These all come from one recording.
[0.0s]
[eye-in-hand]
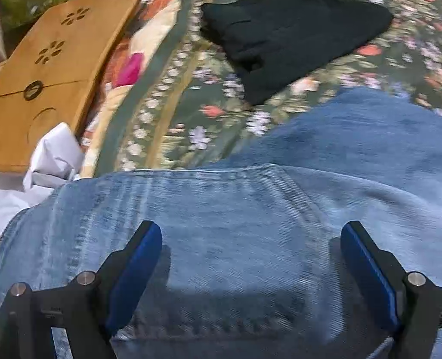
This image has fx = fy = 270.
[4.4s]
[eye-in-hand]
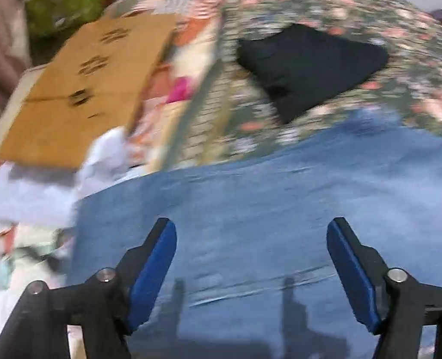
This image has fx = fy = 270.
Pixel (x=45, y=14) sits 96.2 centimeters from the camera.
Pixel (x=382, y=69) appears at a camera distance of 35.9 centimeters.
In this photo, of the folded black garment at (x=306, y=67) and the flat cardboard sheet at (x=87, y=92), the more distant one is the flat cardboard sheet.
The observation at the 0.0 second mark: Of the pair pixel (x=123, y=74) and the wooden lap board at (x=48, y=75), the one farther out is the wooden lap board at (x=48, y=75).
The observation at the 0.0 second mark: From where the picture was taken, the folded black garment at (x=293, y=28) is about 30.9 centimeters away.
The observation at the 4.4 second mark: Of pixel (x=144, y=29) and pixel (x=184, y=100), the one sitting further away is pixel (x=144, y=29).
